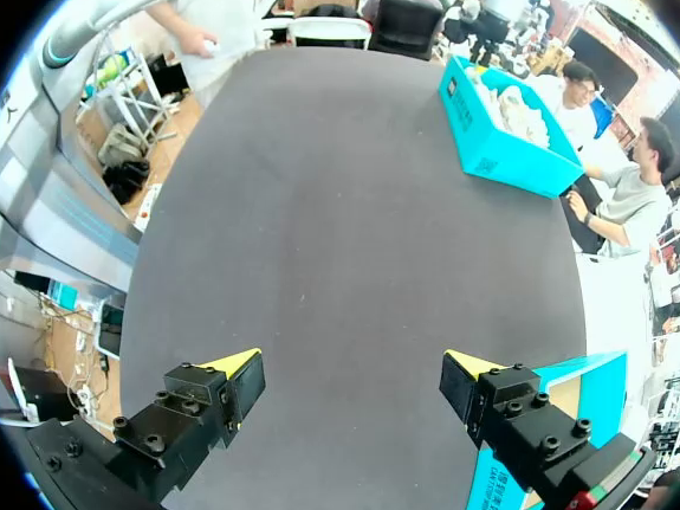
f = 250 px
Find the depth of pixel x=414, y=445.
=> About 280mm.
What's the depth to pixel x=455, y=155?
=> About 484mm.
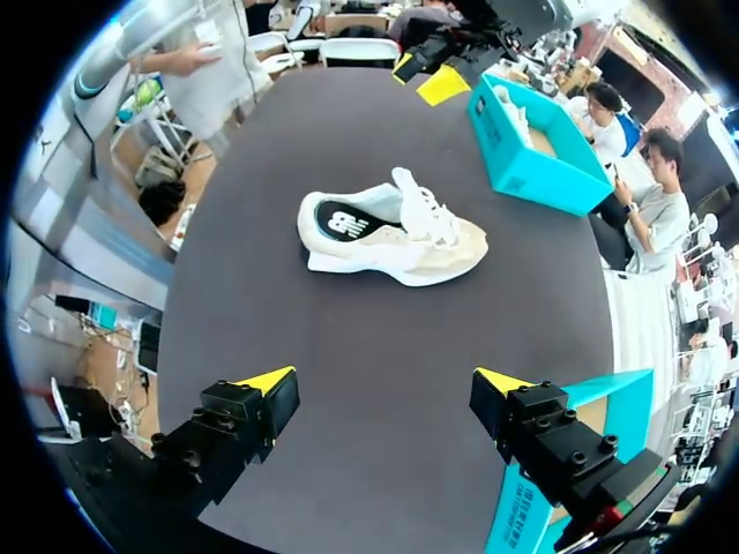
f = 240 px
Find the depth of pixel x=512, y=267.
=> About 406mm.
What's the depth to pixel x=420, y=257?
=> About 330mm.
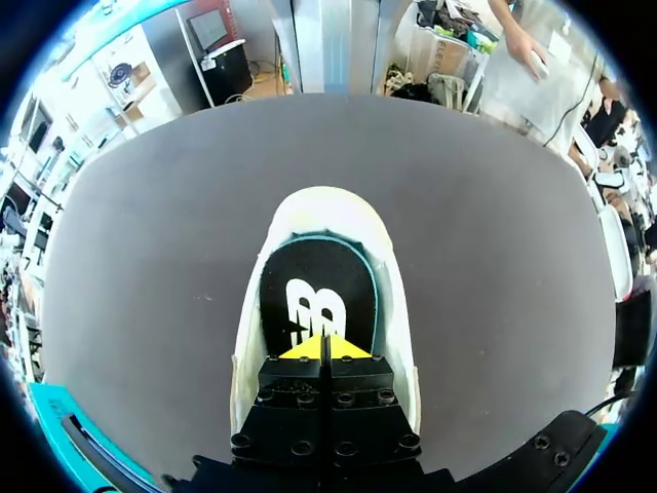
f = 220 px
Find the depth of pixel x=442, y=122.
=> About 275mm.
What's the depth to pixel x=255, y=127?
=> About 276mm.
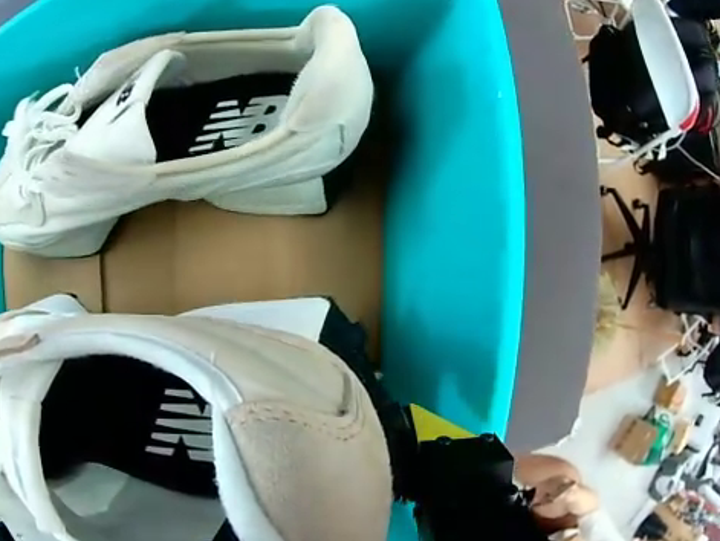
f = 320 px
Find the depth of pixel x=185, y=75.
=> About 136mm.
What's the depth to pixel x=120, y=233?
=> About 184mm.
